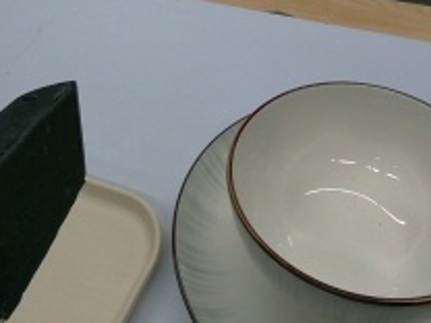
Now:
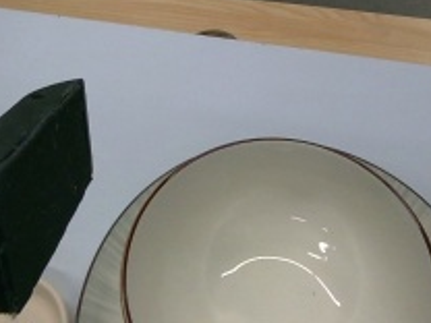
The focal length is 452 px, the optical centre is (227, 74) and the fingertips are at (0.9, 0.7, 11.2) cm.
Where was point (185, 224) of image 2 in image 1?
[271, 151]
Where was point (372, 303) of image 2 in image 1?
out of view
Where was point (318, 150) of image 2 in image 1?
[389, 93]
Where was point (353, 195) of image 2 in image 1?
[422, 136]
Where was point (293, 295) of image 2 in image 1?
[361, 223]
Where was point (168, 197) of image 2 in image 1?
[258, 127]
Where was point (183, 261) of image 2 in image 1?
[267, 184]
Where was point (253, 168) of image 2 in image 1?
[331, 108]
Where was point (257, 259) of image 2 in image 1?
[330, 190]
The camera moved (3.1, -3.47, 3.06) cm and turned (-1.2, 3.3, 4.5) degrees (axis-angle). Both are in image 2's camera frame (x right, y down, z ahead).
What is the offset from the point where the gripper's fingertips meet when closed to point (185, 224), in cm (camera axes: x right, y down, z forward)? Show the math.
Same point in image 1: (271, 151)
Lens distortion: small
Corrected for the turn = (271, 151) rotated by (1.2, -3.3, -4.5) degrees = (250, 138)
Parallax in y = 138 - 224 = -86 px
Pixels from centre = 138 - 74 = 64 px
Depth = (focal length * move down - pixels from centre * move ahead) / parallax = (452 * (-3.47) - 64 * 3.06) / (-86) = (-1568.44 - 195.84) / (-86) = -1764.28 / (-86) = 20.5 cm
Right of the camera = (x - centre x) * depth / focal length = (185 - 227) * 20.5 / 452 = -1.9 cm
Down from the camera = (y - centre y) * depth / focal length = (224 - 74) * 20.5 / 452 = 6.8 cm
Offset = (right, down, depth) - fingertips = (-1.9, 6.8, 20.5) - (0.9, 0.7, 11.2) = (-2.8, 6.1, 9.3) cm
If I closed now, would that point be between the fingertips? no
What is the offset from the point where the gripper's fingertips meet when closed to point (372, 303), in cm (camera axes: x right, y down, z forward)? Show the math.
Same point in image 1: out of view, so can't triangulate
Estimated depth: about 19.4 cm
Right of the camera = (x - centre x) * depth / focal length = (372 - 227) * 19.4 / 452 = 6.2 cm
Down from the camera = (y - centre y) * depth / focal length = (303 - 74) * 19.4 / 452 = 9.8 cm
Offset = (right, down, depth) - fingertips = (6.2, 9.8, 19.4) - (0.9, 0.7, 11.2) = (5.3, 9.1, 8.2) cm
If I closed now, would that point be between the fingertips? no
